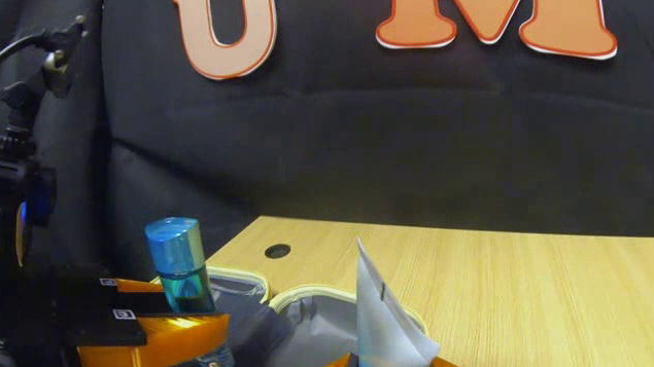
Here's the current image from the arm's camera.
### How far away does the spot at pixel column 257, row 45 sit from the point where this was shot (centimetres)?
It's roughly 54.7cm from the lens.

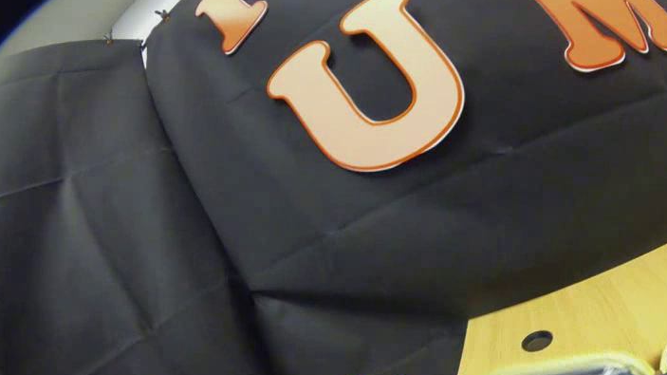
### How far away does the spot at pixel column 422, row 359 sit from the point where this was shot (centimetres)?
It's roughly 56.8cm from the lens.

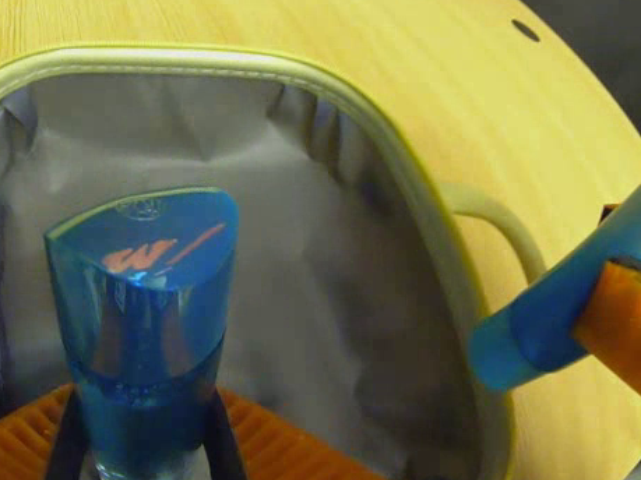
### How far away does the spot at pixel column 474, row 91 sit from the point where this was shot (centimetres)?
It's roughly 44.7cm from the lens.

